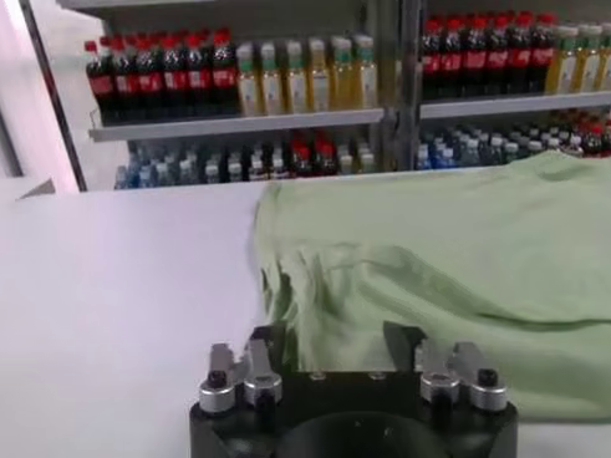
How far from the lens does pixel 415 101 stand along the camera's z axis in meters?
1.152

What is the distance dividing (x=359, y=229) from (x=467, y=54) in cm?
109.5

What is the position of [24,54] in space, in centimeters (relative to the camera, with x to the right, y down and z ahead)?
(-122.0, -75.8, 180.4)

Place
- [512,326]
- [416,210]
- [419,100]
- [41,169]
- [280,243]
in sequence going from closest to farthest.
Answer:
1. [512,326]
2. [280,243]
3. [416,210]
4. [419,100]
5. [41,169]

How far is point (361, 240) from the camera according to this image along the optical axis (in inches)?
13.98

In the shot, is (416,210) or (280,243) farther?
(416,210)

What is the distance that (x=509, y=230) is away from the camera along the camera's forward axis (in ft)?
1.195

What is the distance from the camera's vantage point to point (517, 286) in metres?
0.289

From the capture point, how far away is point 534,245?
0.337m

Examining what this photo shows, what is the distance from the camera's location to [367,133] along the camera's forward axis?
1465 mm

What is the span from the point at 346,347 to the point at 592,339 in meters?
0.145

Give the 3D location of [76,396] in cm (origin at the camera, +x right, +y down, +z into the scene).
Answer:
(-12.4, 9.1, 22.2)

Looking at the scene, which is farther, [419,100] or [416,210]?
[419,100]

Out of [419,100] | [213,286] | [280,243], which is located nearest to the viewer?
[213,286]

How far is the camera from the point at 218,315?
0.916 feet

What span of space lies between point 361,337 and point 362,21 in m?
1.446

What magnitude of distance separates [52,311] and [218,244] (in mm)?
135

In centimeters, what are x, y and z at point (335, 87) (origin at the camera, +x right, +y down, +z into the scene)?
(9.2, -43.0, 125.6)

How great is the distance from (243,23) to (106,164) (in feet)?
2.460

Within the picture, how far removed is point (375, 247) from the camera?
33.6cm

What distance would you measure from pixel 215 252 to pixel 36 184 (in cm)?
33.8

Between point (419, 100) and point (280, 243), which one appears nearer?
point (280, 243)

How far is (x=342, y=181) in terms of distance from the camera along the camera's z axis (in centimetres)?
49.4
